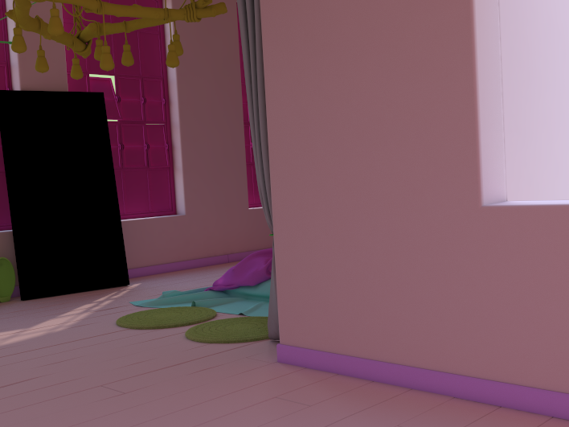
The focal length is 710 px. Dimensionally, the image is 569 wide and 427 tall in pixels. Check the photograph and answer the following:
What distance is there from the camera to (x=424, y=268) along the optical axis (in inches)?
138

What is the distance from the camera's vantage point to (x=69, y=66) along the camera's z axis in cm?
848

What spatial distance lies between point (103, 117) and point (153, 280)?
6.41ft

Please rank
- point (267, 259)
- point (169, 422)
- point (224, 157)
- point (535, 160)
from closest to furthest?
point (169, 422) < point (535, 160) < point (267, 259) < point (224, 157)

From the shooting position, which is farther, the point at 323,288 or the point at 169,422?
the point at 323,288

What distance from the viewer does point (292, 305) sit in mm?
4188

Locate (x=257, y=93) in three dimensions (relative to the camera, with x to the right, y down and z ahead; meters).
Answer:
(-0.16, -0.73, 4.37)

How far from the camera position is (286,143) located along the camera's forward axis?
4.13 m

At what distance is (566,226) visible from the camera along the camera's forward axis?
9.69ft

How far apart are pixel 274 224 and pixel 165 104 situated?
5549 millimetres

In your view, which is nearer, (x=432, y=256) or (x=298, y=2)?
(x=432, y=256)

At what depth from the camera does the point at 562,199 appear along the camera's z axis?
4.01 metres

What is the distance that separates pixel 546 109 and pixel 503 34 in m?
0.58

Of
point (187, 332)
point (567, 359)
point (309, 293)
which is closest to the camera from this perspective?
point (567, 359)

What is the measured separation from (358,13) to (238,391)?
81.4 inches

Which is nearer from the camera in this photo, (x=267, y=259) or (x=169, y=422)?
(x=169, y=422)

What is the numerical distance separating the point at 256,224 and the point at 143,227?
1870 millimetres

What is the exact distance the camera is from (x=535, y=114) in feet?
12.4

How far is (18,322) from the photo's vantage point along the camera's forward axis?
6.24 m

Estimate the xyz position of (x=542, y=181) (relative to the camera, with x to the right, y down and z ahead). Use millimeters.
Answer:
(1416, -176, 3837)

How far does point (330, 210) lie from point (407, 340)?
0.82m

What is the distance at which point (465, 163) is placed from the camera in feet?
10.8

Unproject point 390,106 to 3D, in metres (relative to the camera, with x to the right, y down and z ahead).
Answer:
(0.54, -0.54, 3.57)
